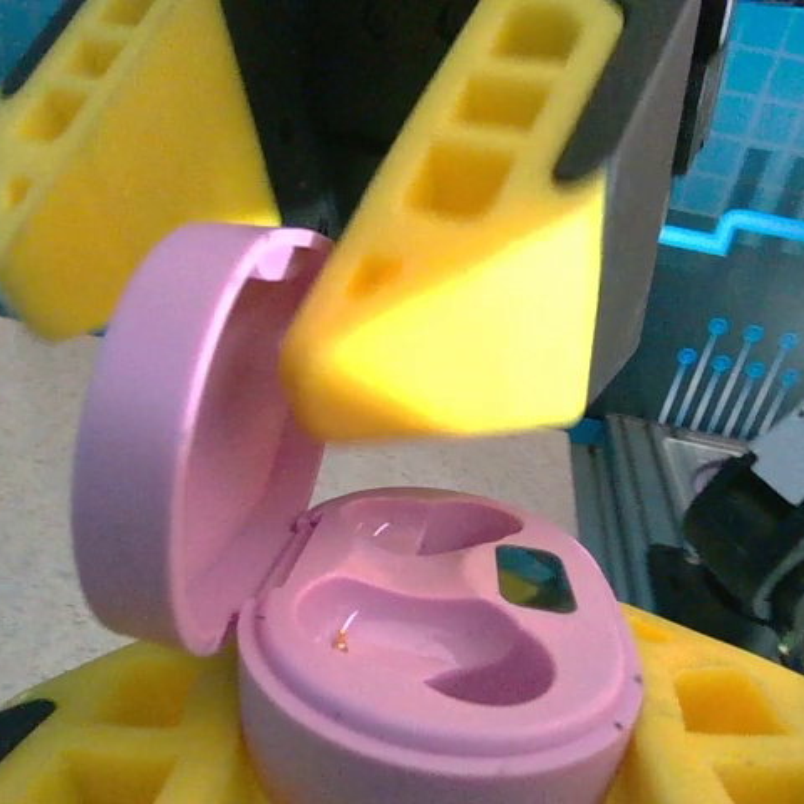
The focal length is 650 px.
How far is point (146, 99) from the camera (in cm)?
9.5
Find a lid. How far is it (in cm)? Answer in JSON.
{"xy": [170, 401], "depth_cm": 5.1}
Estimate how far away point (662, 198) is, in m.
0.090
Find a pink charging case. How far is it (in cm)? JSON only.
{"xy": [397, 682], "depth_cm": 5.7}
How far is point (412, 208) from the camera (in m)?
0.072
